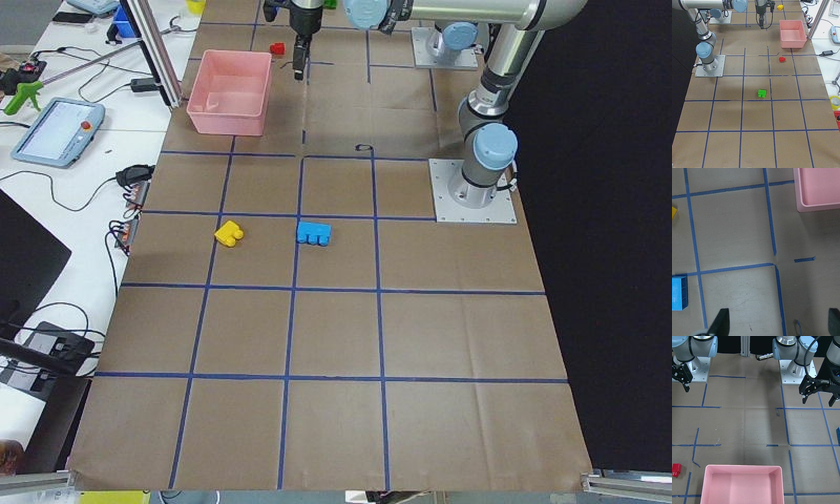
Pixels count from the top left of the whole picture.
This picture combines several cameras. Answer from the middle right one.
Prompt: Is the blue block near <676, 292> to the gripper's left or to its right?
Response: Left

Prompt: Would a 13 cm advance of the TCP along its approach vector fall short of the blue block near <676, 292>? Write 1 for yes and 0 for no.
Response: 1

